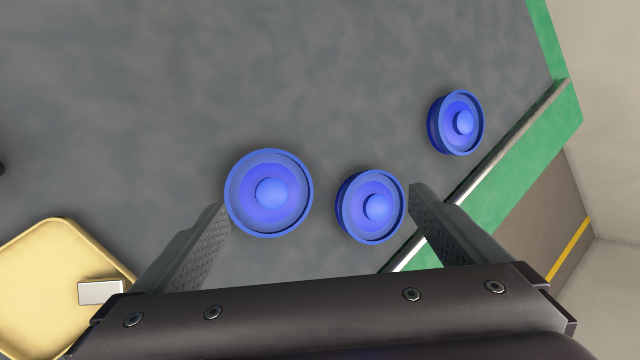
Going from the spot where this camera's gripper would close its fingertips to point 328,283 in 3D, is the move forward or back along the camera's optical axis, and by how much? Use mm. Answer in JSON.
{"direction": "back", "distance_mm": 91}

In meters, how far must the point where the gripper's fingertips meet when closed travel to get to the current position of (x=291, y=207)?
0.231

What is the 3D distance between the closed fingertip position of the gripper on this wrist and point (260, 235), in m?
0.227

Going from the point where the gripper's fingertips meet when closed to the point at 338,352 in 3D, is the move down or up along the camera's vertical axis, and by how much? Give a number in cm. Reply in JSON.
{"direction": "down", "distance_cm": 1.9}

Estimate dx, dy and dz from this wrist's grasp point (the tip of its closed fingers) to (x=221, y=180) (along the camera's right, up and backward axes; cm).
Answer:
(-13.8, 1.6, -21.0)

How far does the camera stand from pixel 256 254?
1.306ft

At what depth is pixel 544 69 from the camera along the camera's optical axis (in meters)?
0.657

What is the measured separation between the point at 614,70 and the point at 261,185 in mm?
2337

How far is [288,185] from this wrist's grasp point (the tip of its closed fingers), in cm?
22.5

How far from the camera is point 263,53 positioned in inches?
15.25

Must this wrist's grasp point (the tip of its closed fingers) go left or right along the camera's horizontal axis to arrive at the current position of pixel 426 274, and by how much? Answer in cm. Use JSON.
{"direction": "right", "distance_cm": 3.0}

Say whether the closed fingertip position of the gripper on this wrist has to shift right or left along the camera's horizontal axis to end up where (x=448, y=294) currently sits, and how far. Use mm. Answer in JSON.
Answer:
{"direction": "right", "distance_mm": 33}

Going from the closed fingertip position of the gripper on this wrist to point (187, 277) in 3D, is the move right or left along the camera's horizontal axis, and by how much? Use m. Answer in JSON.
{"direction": "left", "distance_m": 0.054}

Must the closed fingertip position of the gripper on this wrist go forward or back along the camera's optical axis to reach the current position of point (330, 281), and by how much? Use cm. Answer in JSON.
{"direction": "back", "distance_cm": 9.0}

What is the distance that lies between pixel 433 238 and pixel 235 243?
0.321 meters

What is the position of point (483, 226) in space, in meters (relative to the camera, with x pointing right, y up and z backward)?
(0.377, -0.107, -0.609)

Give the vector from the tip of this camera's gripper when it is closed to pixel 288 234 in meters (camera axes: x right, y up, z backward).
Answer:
(-0.048, -0.069, -0.253)

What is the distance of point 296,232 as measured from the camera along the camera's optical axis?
422mm

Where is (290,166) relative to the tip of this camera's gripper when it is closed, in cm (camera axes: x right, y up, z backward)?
(-4.2, 3.7, -22.4)

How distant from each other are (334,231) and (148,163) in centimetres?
28.9
